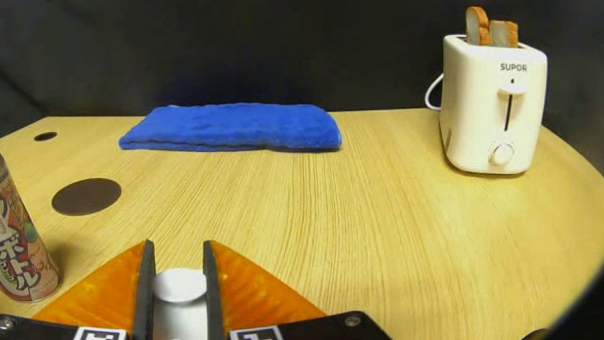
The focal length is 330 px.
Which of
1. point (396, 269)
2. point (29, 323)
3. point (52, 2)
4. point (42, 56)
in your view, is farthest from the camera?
point (42, 56)

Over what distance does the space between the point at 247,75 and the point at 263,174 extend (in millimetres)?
213

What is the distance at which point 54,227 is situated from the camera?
251 mm

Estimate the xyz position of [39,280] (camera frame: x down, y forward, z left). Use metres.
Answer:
(0.116, 0.172, 0.187)

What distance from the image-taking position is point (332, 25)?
1.374 ft

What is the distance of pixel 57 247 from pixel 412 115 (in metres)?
0.522

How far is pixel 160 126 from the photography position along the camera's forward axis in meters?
0.439

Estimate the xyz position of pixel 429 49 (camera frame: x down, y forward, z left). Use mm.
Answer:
(-186, 432, -216)

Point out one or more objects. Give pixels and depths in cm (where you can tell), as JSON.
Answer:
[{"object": "white teacup lid", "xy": [180, 285], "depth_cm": 11.6}, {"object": "folded blue towel", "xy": [231, 127], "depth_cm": 43.5}, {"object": "dark round coaster", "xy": [85, 196], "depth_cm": 30.8}, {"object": "white toaster", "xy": [492, 114]}, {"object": "wooden table", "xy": [380, 239], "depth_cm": 26.7}]

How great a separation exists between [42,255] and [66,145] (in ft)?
1.157

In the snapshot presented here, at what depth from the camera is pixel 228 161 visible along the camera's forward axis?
39.4cm

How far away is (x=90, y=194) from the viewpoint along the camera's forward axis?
312 mm

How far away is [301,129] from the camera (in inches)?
16.93

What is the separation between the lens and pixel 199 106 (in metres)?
0.503

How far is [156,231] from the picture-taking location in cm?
27.0

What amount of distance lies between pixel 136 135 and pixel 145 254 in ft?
1.152

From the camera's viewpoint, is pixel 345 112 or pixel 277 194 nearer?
pixel 277 194

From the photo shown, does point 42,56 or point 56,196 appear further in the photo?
point 42,56
